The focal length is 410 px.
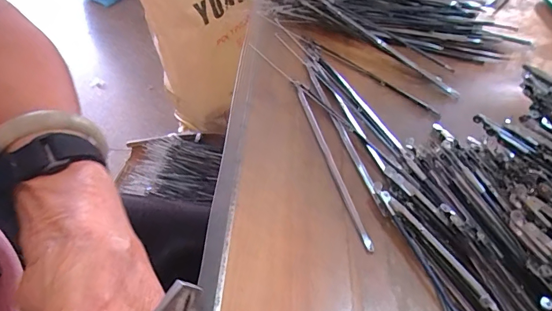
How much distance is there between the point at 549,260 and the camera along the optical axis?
8.79 inches

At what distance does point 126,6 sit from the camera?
1.719 metres

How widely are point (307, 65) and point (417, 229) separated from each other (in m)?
0.206

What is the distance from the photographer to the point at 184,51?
906 mm

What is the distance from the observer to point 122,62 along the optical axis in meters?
1.564

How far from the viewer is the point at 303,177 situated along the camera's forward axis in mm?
321

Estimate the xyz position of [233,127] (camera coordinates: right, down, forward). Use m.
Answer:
(-0.037, -0.024, 0.358)

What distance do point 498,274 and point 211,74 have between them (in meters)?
0.787

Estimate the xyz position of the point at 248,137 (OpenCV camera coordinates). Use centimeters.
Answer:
(-2.4, -1.6, 35.1)

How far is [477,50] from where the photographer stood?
421mm

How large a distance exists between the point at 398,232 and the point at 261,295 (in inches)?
4.10

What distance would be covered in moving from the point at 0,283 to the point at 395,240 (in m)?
0.286

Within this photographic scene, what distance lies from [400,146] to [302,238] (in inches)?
4.41

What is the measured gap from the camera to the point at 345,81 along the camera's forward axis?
1.275 feet

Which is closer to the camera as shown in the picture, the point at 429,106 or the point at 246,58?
the point at 429,106

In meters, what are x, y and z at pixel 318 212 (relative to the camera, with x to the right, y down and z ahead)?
(0.031, 0.041, 0.296)

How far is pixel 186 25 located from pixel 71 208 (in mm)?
738

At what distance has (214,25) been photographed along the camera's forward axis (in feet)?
2.936

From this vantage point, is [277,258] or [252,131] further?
[252,131]

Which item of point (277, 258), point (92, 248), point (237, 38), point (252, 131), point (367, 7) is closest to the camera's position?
point (92, 248)

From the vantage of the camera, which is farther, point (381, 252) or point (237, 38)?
point (237, 38)

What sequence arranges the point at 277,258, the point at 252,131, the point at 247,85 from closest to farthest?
the point at 277,258
the point at 252,131
the point at 247,85

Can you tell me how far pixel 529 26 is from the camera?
0.459 meters
